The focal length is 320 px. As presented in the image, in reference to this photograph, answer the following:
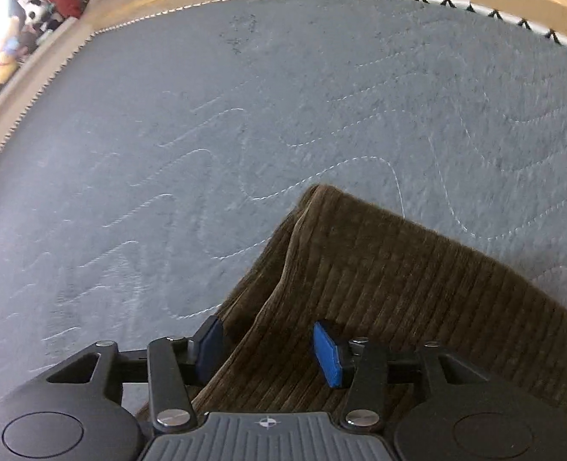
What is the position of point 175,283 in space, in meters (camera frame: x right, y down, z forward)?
(-0.085, 0.041, 0.240)

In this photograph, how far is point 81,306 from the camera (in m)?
0.27

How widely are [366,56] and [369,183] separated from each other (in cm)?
16.5

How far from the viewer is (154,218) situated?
28.5cm

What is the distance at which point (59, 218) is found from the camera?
36.6 centimetres

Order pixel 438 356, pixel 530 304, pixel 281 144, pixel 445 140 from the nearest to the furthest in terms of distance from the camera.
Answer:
1. pixel 438 356
2. pixel 530 304
3. pixel 445 140
4. pixel 281 144

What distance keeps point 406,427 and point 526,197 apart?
195 mm

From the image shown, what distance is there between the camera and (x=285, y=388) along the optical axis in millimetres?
133

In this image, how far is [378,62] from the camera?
0.913 feet

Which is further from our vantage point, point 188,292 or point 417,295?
point 188,292

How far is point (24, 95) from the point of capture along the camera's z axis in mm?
854

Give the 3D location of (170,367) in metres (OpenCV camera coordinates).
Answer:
(-0.030, 0.037, 0.076)

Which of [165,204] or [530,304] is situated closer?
[530,304]

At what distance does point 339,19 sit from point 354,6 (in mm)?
29

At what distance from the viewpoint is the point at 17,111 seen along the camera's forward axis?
85.5 centimetres

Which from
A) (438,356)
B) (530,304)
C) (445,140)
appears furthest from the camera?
(445,140)

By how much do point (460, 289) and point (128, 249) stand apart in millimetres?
275

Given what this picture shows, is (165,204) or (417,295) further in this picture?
(165,204)

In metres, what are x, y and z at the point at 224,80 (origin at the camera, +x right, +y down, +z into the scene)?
(-0.071, -0.187, 0.361)

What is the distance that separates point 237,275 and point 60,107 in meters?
0.78

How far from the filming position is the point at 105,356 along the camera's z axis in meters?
0.08

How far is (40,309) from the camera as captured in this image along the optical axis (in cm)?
29.7

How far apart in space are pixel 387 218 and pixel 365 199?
0.268 ft
